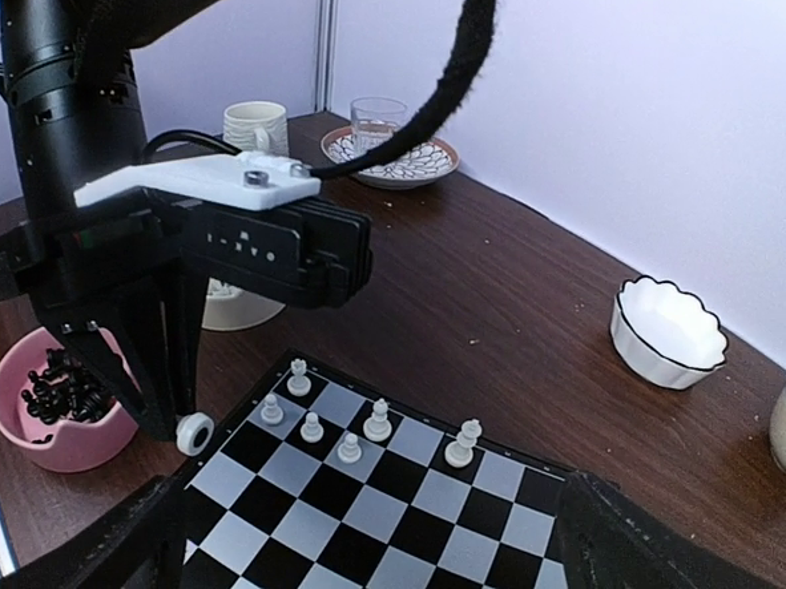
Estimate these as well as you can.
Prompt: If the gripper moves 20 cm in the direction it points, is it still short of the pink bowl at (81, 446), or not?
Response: no

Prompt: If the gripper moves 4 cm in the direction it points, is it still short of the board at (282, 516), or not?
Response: yes

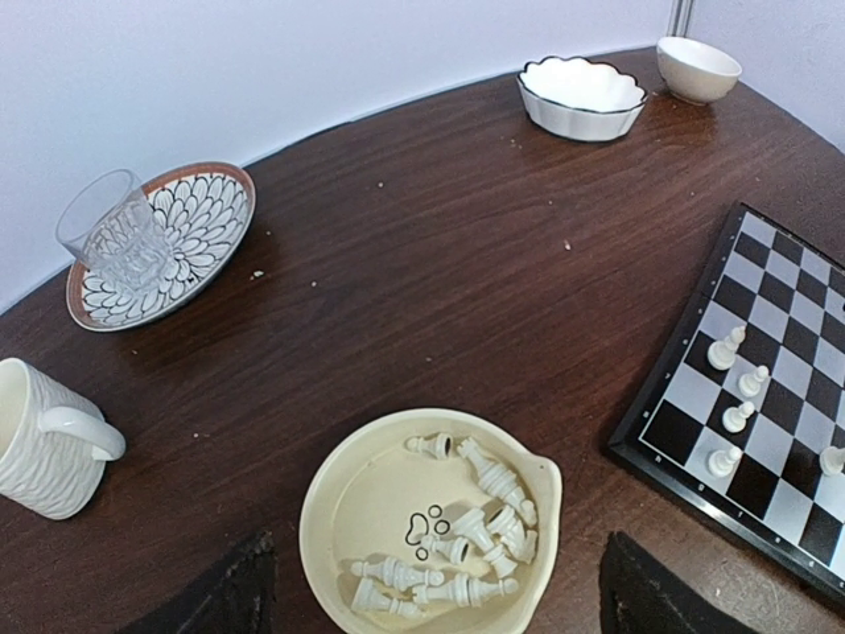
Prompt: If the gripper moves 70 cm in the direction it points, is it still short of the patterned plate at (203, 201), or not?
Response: no

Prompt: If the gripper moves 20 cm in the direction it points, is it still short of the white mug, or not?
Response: no

